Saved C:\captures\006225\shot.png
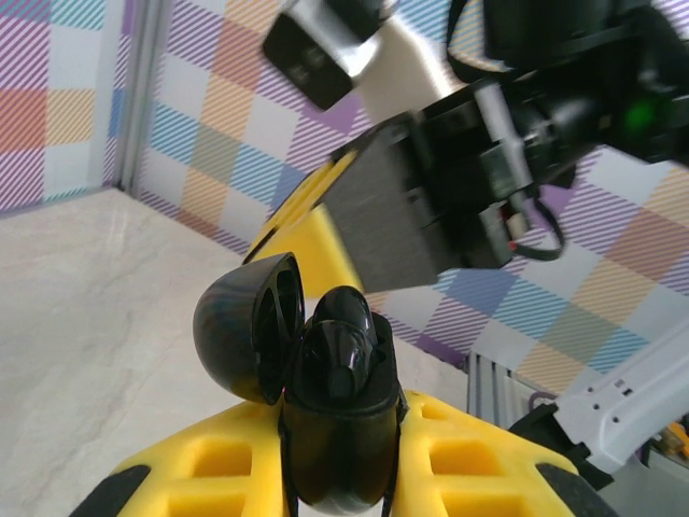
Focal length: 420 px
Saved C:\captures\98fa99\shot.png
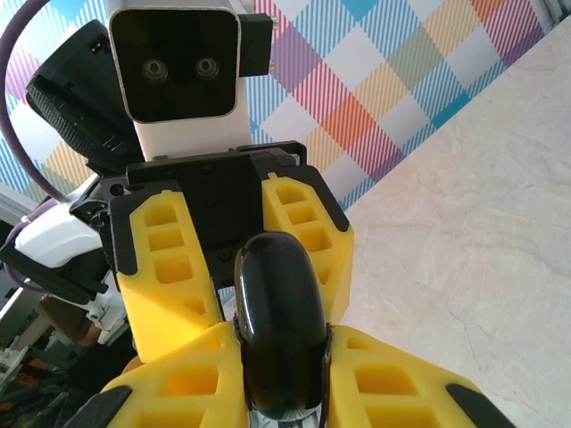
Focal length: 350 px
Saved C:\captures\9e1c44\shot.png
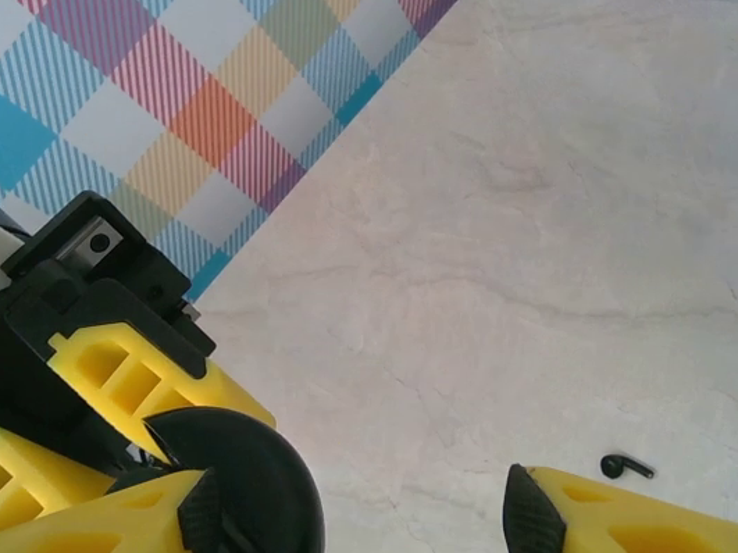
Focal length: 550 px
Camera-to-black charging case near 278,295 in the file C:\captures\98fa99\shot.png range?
about 7.7 centimeters
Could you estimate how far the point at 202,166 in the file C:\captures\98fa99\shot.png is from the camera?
about 15.0 centimeters
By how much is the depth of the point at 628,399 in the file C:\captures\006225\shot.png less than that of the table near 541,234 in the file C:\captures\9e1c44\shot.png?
14.1 centimeters
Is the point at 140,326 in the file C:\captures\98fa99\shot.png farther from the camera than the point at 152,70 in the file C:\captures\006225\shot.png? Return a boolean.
false
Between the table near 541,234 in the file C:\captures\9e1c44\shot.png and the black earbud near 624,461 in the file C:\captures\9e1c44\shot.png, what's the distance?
about 21.5 centimeters
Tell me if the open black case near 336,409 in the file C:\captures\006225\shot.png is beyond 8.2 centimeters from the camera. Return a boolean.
false
